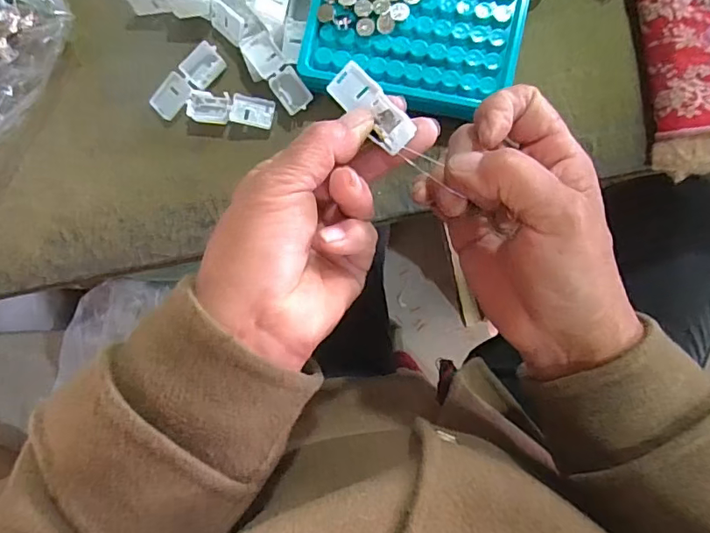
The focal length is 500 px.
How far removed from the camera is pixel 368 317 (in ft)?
1.672

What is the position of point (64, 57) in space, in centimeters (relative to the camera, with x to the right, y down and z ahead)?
(-19.6, -14.0, 33.8)

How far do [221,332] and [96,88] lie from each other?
0.238 metres

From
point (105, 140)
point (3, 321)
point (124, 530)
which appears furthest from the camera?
point (3, 321)

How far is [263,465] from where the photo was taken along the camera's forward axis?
0.735 feet

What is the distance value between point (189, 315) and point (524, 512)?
0.554 ft

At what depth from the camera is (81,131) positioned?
13.26 inches

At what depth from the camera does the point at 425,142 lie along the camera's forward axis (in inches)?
9.09

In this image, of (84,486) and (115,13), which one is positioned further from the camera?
(115,13)

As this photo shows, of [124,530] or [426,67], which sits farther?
[426,67]

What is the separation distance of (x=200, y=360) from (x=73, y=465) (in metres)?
0.071

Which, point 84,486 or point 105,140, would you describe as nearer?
point 84,486

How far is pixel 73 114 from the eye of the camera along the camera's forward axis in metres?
0.339

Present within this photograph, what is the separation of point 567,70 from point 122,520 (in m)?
0.344

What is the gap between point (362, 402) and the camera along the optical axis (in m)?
0.373

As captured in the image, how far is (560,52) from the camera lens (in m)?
0.324

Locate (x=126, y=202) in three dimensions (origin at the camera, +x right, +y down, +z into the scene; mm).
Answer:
(-149, -42, 329)

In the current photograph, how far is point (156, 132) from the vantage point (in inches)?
13.11

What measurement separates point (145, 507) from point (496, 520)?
0.147 m

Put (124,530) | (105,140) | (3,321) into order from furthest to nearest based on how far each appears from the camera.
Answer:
(3,321), (105,140), (124,530)

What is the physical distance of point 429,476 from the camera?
21.6 cm

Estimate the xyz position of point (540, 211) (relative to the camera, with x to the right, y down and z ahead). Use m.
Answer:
(0.076, -0.022, 0.206)

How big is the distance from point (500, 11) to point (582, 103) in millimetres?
77
